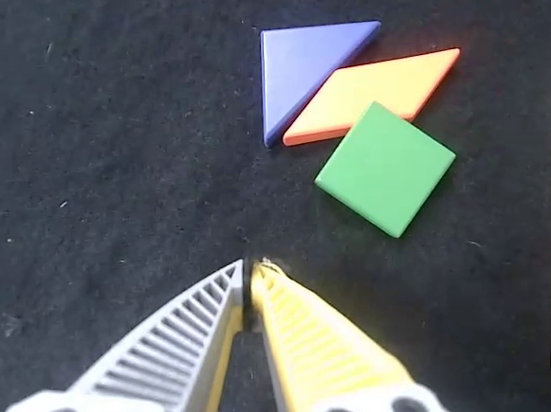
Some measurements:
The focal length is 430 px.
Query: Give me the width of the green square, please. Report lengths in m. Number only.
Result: 0.034
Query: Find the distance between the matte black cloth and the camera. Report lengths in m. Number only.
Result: 0.168
